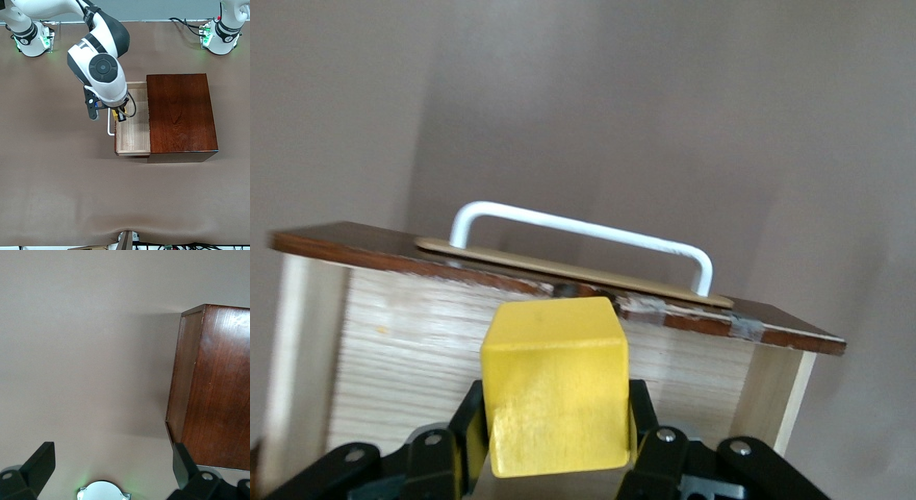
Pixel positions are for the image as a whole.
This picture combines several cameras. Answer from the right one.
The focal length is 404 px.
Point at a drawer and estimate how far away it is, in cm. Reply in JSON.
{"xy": [407, 334], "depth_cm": 27.6}
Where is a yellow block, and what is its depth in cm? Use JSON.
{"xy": [553, 389], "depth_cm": 13.1}
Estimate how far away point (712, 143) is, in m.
0.395
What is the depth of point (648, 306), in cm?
22.4
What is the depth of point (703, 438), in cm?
32.2
